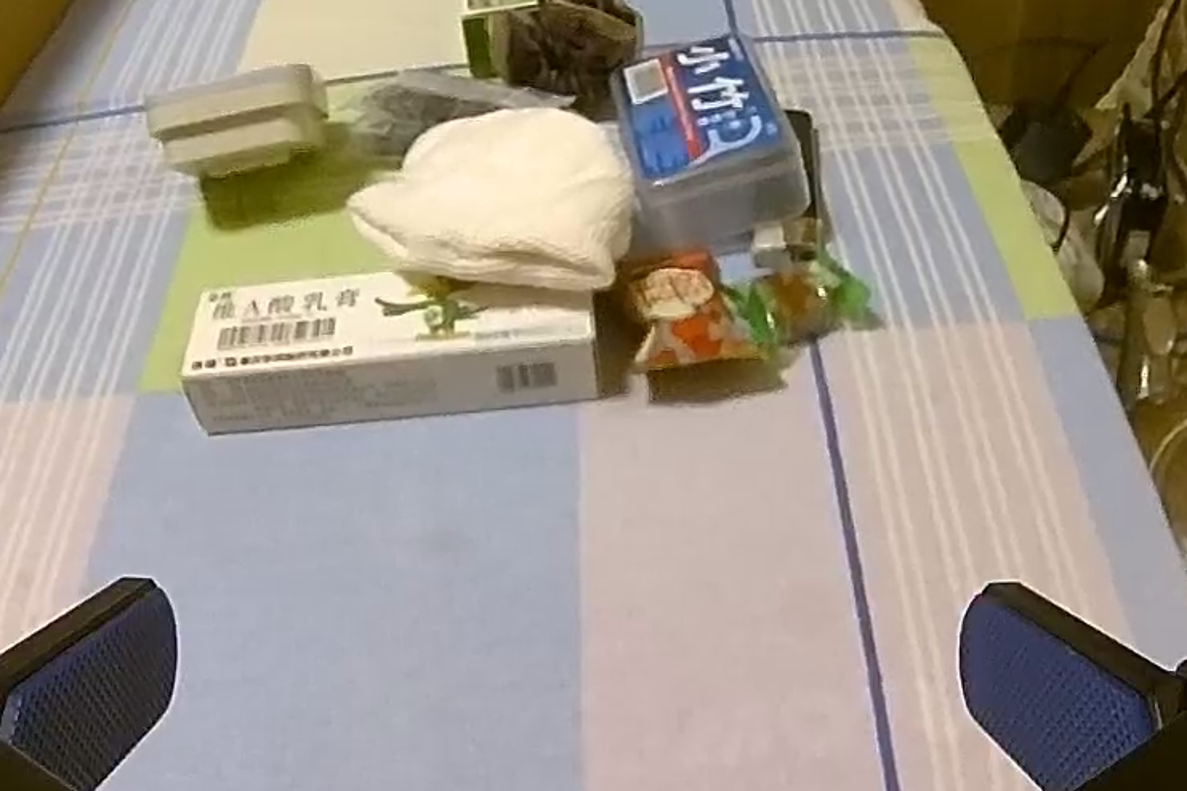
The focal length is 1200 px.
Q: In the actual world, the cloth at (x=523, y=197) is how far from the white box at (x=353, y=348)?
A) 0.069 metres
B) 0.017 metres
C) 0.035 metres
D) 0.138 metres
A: A) 0.069 metres
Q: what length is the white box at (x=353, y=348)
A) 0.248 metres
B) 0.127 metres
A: B) 0.127 metres
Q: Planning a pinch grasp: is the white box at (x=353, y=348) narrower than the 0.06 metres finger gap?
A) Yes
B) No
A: A) Yes
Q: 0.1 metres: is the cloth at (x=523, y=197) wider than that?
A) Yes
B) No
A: B) No
